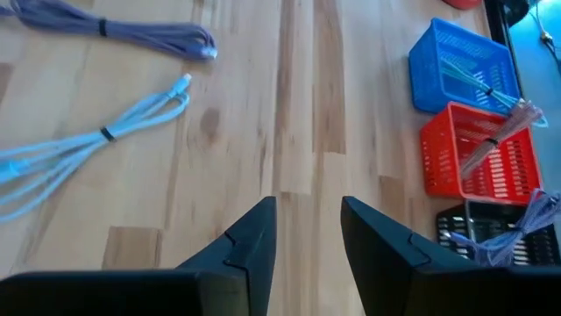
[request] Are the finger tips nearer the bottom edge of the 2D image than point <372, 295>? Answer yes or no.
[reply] no
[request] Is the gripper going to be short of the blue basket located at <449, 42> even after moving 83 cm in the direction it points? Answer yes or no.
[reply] no
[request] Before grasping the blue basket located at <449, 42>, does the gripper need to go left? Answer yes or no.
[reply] no
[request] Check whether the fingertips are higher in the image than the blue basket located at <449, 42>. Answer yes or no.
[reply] no
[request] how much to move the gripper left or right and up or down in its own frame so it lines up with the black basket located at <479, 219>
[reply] 22.8 cm to the right / 13.7 cm down
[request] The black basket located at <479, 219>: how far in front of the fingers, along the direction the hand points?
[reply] 20.3 cm
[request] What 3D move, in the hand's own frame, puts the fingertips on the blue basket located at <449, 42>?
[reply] 21.9 cm to the right / 6.9 cm up / 33.4 cm forward
